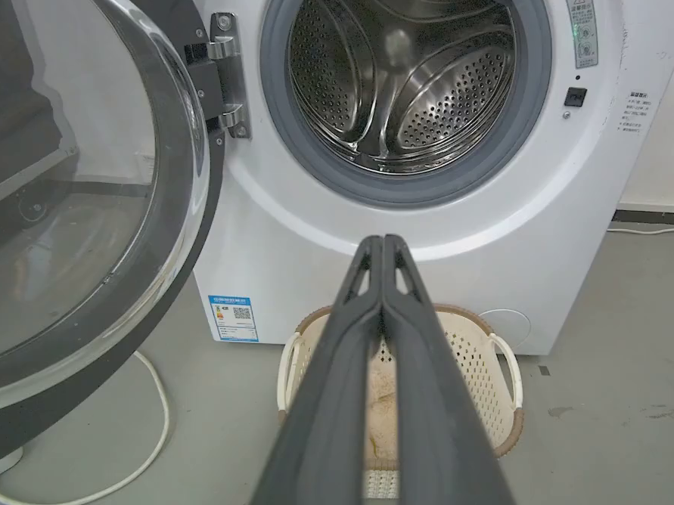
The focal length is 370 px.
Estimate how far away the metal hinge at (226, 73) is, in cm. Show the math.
Physical size ≈ 14.1 cm
Opposite edges: (219, 12), (235, 137)
Apparent size = √((235 − 219)² + (137 − 12)²) = 126 px
Distance from the camera = focal length × physical size / apparent size = 370 × 14.1 / 126 = 41.4 cm
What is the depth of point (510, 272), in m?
0.563
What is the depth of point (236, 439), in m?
0.547
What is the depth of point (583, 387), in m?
0.659
